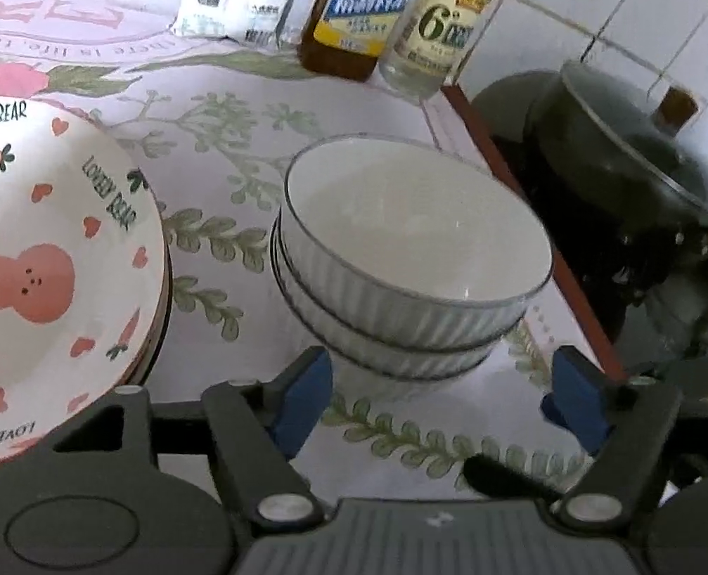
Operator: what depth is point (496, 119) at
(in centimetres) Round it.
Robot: Depth: 65 cm.
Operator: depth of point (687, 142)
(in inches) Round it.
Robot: Estimated at 18 in.
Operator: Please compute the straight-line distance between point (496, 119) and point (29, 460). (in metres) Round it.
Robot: Roughly 0.67 m in a straight line.
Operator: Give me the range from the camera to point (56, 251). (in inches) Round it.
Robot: Close to 9 in.
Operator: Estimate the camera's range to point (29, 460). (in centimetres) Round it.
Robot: 7 cm, roughly.
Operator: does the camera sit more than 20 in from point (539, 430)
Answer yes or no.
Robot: no
